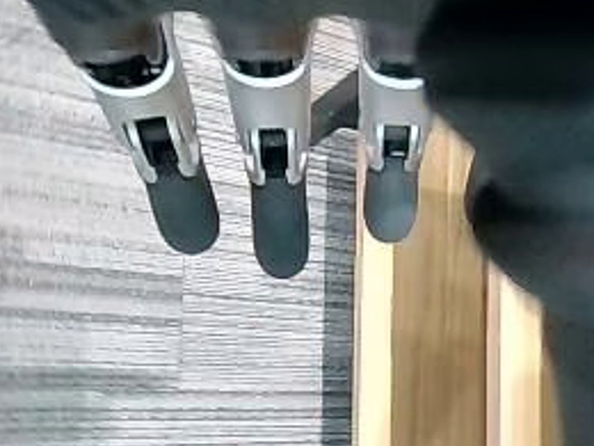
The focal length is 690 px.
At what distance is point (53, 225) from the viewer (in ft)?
1.80

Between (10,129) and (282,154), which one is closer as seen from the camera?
(282,154)

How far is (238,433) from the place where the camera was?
0.58m

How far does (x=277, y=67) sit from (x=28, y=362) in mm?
469

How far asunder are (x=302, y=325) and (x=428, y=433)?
154 mm

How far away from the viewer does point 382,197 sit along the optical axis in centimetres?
16.8

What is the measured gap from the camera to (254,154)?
152 mm

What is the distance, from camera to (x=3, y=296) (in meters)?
0.52

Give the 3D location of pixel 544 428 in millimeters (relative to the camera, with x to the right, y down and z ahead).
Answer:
(142, 116, 374)

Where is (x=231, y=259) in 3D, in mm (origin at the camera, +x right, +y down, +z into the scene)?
(-57, 32, 612)

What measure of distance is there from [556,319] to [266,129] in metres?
0.10

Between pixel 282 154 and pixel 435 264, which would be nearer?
pixel 282 154

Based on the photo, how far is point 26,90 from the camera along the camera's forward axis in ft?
1.84

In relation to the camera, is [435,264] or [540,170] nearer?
[540,170]

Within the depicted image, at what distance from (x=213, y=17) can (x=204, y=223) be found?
0.289ft

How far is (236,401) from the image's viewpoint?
590 millimetres

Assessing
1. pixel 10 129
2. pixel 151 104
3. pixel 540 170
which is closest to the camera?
pixel 540 170

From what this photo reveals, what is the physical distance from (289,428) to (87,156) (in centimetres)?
28.5

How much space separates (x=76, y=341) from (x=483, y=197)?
52.9 centimetres

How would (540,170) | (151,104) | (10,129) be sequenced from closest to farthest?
(540,170) → (151,104) → (10,129)

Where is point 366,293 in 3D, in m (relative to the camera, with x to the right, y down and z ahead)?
(0.057, 0.057, 0.556)

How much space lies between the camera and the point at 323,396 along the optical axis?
0.63 m

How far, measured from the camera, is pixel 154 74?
12.9 cm
